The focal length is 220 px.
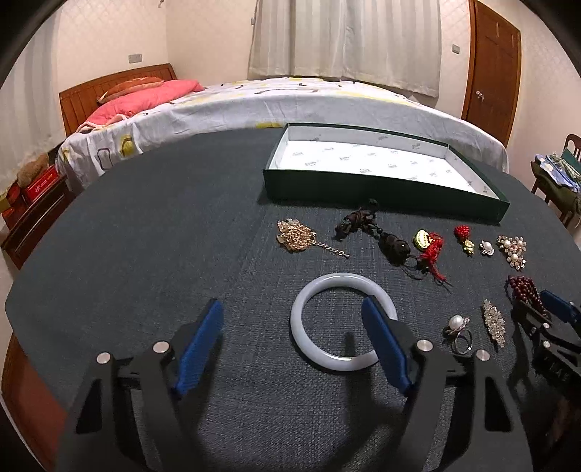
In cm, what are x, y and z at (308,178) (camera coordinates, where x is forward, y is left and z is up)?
(21.2, -1.5, 6.4)

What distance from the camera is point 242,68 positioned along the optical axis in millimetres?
1480

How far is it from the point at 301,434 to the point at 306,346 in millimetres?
53

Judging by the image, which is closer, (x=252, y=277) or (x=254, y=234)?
(x=252, y=277)

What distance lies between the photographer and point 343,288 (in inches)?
6.06

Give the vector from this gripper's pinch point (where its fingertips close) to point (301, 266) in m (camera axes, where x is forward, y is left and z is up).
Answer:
(0.039, -0.007, 0.018)

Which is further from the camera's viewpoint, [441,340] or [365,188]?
[365,188]

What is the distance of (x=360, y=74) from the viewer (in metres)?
1.372

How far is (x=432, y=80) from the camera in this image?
125.2cm

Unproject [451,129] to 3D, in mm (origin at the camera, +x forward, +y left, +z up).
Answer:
(468, -473, 342)

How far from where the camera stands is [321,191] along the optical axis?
0.222 meters

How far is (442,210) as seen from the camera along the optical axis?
0.216 metres

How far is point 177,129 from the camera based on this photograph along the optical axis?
56.9cm

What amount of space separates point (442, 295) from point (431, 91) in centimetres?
214.2

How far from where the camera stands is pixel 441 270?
16.1cm

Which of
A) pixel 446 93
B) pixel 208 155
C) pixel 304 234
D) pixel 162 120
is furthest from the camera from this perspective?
pixel 446 93

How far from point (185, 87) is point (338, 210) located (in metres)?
1.556

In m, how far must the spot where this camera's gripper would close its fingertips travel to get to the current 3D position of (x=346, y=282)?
0.044

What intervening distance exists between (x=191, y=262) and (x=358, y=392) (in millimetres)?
157

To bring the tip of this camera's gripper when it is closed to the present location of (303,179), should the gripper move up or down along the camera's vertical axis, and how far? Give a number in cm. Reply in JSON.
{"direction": "up", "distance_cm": 9.8}

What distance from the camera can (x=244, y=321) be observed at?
136 millimetres

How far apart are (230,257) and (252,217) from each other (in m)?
0.054

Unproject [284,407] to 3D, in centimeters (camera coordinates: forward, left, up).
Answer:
(9.6, 0.4, -8.8)

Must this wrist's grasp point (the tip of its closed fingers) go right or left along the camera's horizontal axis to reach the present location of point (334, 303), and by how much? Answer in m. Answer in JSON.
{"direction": "right", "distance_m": 0.029}

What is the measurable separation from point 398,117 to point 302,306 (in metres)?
0.598

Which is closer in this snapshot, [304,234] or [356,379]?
[356,379]

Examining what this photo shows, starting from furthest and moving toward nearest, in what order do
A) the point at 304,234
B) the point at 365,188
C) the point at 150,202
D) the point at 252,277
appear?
the point at 150,202, the point at 365,188, the point at 304,234, the point at 252,277
